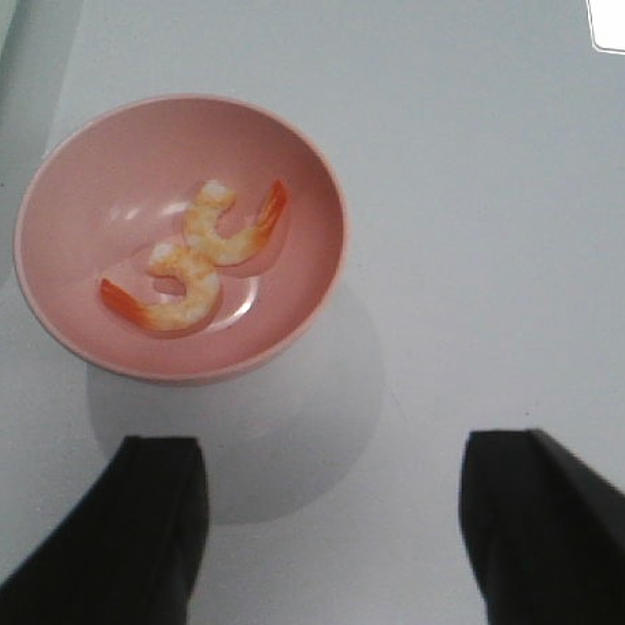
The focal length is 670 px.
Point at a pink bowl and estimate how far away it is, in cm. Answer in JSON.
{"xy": [103, 198], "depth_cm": 30.9}
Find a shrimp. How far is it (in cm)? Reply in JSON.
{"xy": [217, 198], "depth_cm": 32.7}
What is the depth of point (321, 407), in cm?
31.1
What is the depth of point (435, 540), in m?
0.289
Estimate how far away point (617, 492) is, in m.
0.088
